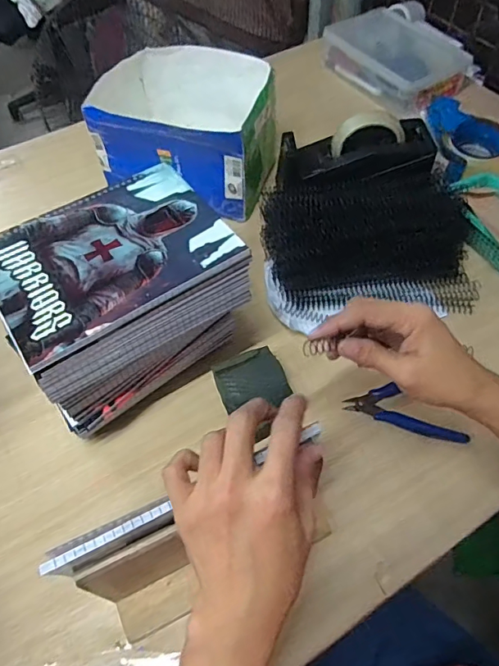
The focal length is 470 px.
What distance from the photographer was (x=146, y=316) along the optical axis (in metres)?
0.38

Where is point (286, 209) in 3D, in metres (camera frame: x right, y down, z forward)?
(0.050, -0.168, 0.635)

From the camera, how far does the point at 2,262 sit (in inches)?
15.58

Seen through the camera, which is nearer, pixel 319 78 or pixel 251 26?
pixel 319 78

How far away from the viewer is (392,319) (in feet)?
1.10

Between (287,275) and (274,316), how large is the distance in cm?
7.1

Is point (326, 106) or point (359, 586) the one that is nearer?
point (359, 586)

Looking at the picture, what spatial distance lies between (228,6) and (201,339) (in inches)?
43.23

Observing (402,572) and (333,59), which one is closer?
(402,572)

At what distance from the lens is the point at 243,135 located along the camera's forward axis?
575 millimetres

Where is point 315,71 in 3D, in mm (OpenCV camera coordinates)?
(129, -515, 920)

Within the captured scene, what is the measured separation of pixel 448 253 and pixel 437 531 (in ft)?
1.13

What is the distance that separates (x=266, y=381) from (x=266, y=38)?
108.6cm

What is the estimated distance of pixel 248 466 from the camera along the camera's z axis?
277 mm

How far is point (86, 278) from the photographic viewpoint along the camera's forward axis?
0.39 meters

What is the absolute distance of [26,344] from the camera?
0.35 m

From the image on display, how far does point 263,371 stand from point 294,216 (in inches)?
9.40

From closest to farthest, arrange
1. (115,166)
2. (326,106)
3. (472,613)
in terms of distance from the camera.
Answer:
1. (115,166)
2. (326,106)
3. (472,613)

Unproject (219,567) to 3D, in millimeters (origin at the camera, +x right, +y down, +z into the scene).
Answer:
(-17, 134, 268)

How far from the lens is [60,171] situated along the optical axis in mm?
735

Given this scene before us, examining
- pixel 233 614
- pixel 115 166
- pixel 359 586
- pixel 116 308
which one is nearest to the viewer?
pixel 233 614

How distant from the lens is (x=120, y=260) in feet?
1.29

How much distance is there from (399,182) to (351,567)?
1.548 feet
